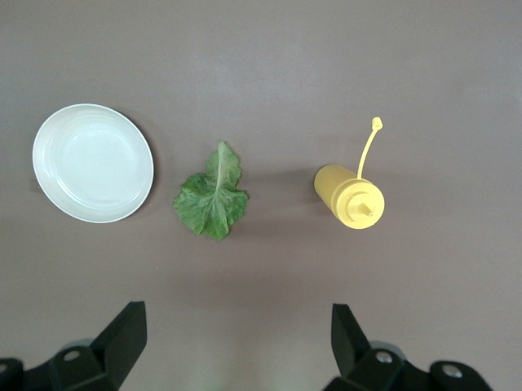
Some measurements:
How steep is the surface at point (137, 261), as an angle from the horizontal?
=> Approx. 0°.
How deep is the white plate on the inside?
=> Approx. 1.8 centimeters.
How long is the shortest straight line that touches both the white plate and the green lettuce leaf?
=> Approx. 4.4 centimeters.
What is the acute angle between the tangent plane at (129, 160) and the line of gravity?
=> Approx. 87°.
